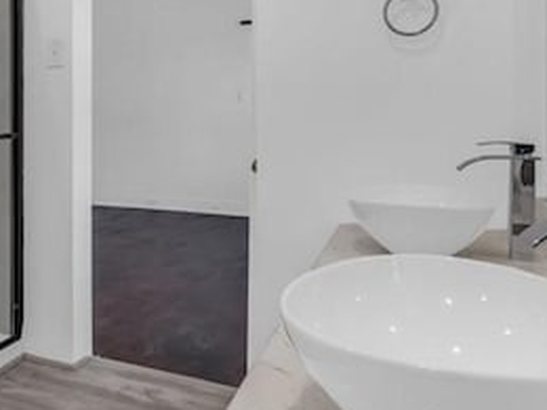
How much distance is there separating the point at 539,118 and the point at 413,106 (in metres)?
0.35

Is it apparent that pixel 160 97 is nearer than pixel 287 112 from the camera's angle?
No

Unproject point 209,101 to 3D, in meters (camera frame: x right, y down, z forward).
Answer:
(-0.74, -1.16, 6.17)

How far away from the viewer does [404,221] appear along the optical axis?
5.03 feet

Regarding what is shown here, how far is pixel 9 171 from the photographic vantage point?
2380mm

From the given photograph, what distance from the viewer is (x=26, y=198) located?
2415 millimetres

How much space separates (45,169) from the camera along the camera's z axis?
7.80 feet

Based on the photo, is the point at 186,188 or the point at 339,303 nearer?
the point at 339,303

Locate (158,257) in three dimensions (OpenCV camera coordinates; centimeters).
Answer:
(-93, 40, 442)

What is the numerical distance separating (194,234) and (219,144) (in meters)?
1.37

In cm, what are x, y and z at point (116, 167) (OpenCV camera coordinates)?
(-188, -45, 648)

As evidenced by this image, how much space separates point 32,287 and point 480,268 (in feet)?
6.75

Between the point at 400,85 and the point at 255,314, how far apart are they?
101 centimetres

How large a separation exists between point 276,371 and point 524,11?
1.54 meters

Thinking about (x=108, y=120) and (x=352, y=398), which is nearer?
(x=352, y=398)

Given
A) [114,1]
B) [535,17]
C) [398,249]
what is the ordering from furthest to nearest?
1. [114,1]
2. [535,17]
3. [398,249]

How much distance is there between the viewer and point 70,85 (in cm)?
230

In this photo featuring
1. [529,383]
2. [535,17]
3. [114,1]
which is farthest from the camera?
[114,1]

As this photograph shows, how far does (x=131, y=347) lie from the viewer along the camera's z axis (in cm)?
277

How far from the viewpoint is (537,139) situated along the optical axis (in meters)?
1.98

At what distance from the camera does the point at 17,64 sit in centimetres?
230

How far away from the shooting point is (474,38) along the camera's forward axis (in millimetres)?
1963

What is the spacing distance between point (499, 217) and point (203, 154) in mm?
4527
